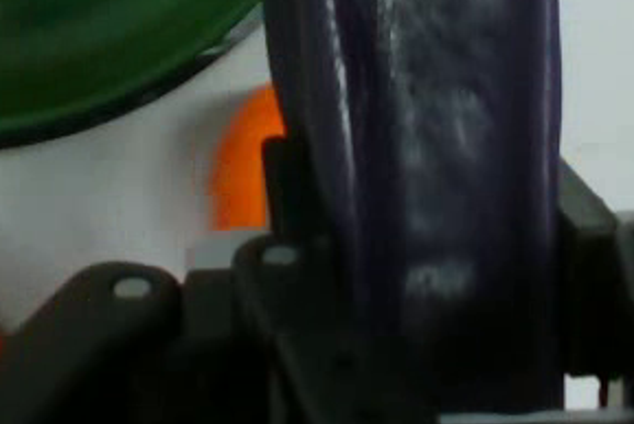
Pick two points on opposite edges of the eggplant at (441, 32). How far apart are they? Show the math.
Physical span ≈ 3.8 cm
Edge pixels: (269, 44), (558, 24)
Span in pixels = sqrt((558 - 269)^2 + (44 - 24)^2) = 290 px
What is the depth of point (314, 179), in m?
0.17
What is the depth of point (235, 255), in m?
0.15
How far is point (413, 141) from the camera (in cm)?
15.8
